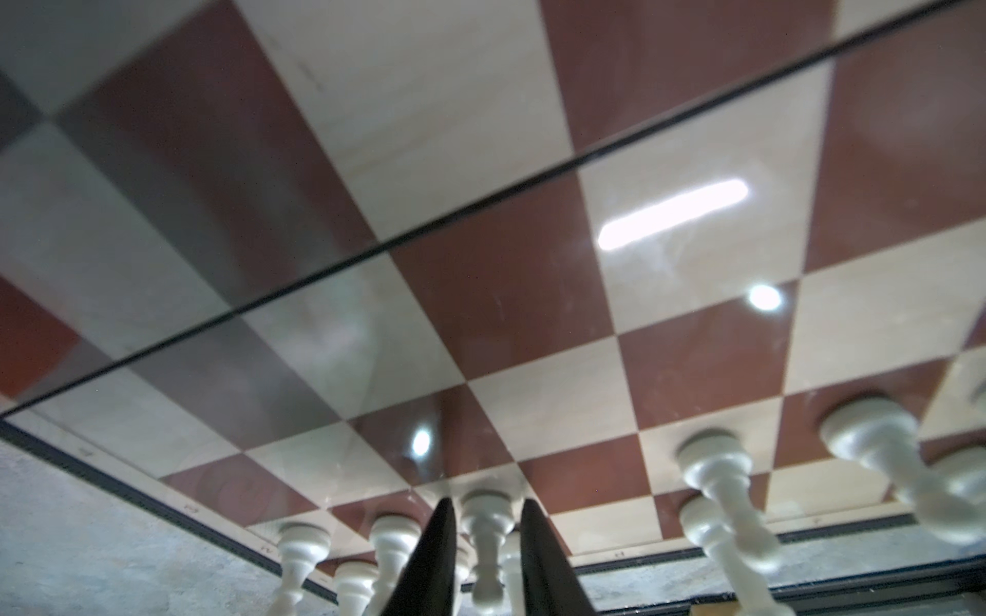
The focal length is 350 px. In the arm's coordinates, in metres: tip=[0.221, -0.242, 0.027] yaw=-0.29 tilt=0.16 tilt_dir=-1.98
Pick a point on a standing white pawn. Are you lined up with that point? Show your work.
Standing white pawn: at (486, 528)
Where the gripper would land: (483, 505)
Gap right in the picture ≈ 0.001 m
Gap up in the picture ≈ -0.006 m
Picture right, in the arm's axes = (cos(yaw), sin(yaw)) = (cos(-0.29), sin(-0.29)) = (0.958, -0.286)
Picture up, in the arm's axes = (-sin(yaw), cos(yaw)) = (0.286, 0.958)
Move = gap right * picture right + gap up * picture up = 0.001 * (0.958, -0.286) + (-0.006) * (0.286, 0.958) = (-0.001, -0.006) m
Target = tip + move = (0.221, -0.242) + (-0.001, -0.006) = (0.220, -0.248) m
Distance to move = sqrt((-0.001)^2 + (-0.006)^2) = 0.006 m
Lined up (within 0.02 m)? 0.006 < 0.02, so yes
